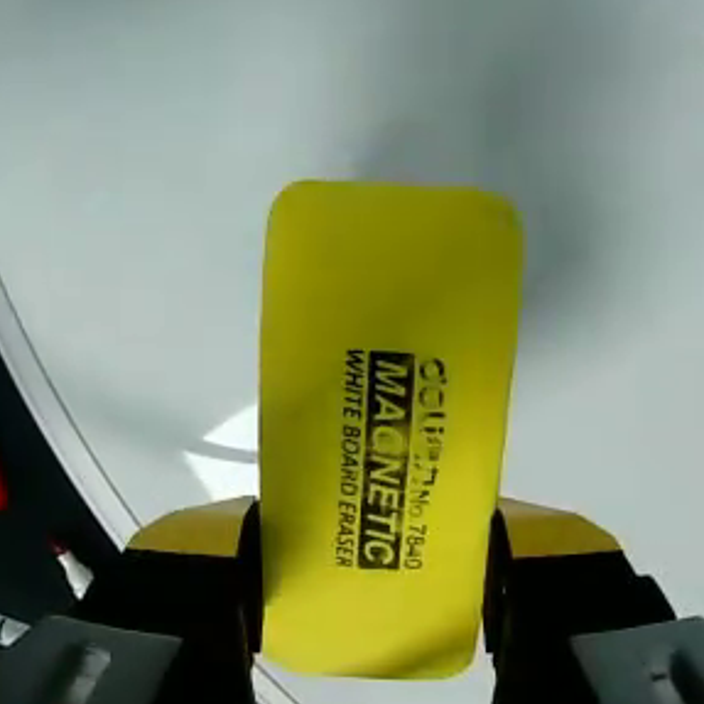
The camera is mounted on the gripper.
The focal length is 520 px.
Question: How far is the yellow eraser near (391, 280) from where the picture was taken in cm? Roughly is fine.
Answer: About 9cm

Question: Planning a pinch grasp: is the yellow eraser near (391, 280) narrower than the 2cm finger gap? Reply YES or NO.
Answer: NO

